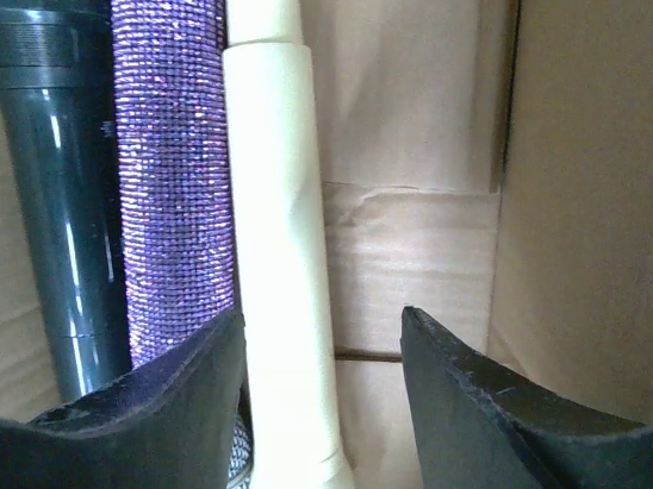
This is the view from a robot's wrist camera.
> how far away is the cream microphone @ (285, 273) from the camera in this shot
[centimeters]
The cream microphone @ (285, 273) sits about 17.7 centimeters away.
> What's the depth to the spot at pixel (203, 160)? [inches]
Approximately 7.0 inches.
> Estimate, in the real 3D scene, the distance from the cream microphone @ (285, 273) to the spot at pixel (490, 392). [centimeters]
About 10.2 centimeters.
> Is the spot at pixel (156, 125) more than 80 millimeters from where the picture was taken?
Yes.
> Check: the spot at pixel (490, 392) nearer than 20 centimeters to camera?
Yes.
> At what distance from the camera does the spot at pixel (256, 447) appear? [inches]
I'd say 7.5 inches.
